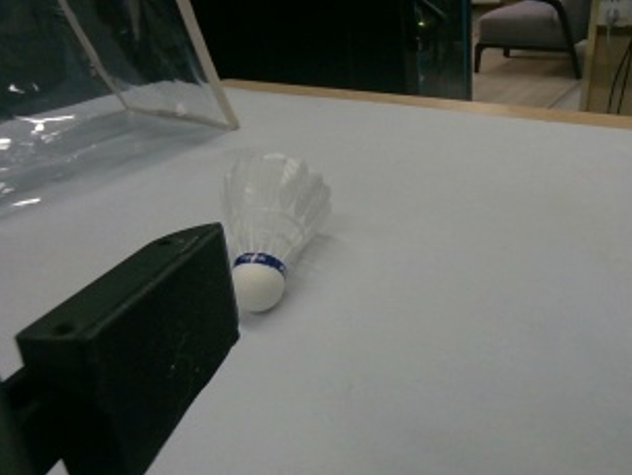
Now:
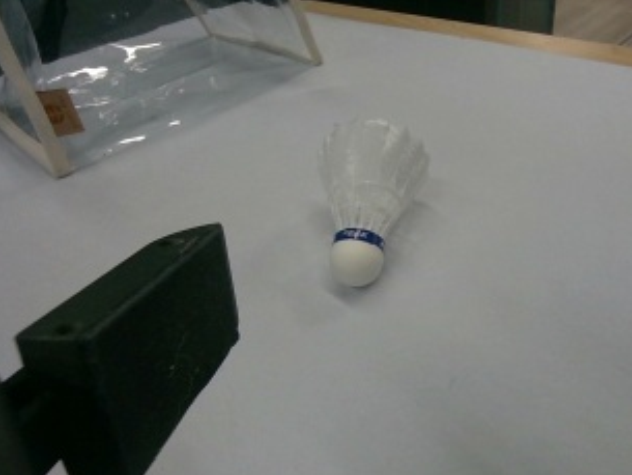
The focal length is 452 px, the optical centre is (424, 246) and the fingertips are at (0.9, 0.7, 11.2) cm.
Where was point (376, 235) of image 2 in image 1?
[276, 259]
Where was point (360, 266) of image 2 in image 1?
[260, 288]
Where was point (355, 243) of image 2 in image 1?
[253, 266]
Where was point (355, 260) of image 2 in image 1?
[254, 282]
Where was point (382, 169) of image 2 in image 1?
[280, 197]
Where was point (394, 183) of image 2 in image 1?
[294, 211]
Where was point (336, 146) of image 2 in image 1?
[236, 180]
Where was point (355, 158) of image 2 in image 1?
[253, 189]
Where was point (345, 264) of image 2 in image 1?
[243, 287]
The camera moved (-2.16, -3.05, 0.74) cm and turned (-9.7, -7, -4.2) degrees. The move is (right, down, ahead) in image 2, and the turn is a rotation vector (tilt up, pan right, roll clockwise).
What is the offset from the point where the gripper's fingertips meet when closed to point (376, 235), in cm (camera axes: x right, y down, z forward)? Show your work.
Same point in image 1: (276, 259)
Lens distortion: small
Corrected for the turn = (276, 259) rotated by (9.7, 7, 4.2) degrees = (336, 174)
Shift in y = 174 - 235 = -61 px
Pixels from centre = 174 - 246 = -72 px
Depth = (focal length · move down - pixels from centre · move ahead) / shift = (452 · (-3.05) - (-72) · 0.74) / (-61) = (-1378.6 - (-53.28)) / (-61) = -1325.32 / (-61) = 21.7 cm
Right of the camera = (x - centre x) · depth / focal length = (376 - 424) · 21.7 / 452 = -2.3 cm
Down from the camera = (y - centre y) · depth / focal length = (235 - 246) · 21.7 / 452 = -0.5 cm
From the fingertips = (right, down, depth) - fingertips = (-2.3, -0.5, 21.7) - (0.9, 0.7, 11.2) = (-3.2, -1.2, 10.5) cm
Between the fingers? no
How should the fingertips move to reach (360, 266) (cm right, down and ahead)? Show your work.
Same point in image 1: (260, 288)
Lens distortion: small
Corrected for the turn = (260, 288) rotated by (9.7, 7, 4.2) degrees = (320, 201)
Shift in y = 201 - 266 = -65 px
Pixels from centre = 201 - 246 = -45 px
Depth = (focal length · move down - pixels from centre · move ahead) / shift = (452 · (-3.05) - (-45) · 0.74) / (-65) = (-1378.6 - (-33.3)) / (-65) = -1345.3 / (-65) = 20.7 cm
Right of the camera = (x - centre x) · depth / focal length = (360 - 424) · 20.7 / 452 = -2.9 cm
Down from the camera = (y - centre y) · depth / focal length = (266 - 246) · 20.7 / 452 = 0.9 cm
From the fingertips = (right, down, depth) - fingertips = (-2.9, 0.9, 20.7) - (0.9, 0.7, 11.2) = (-3.8, 0.2, 9.5) cm
Between the fingers? no
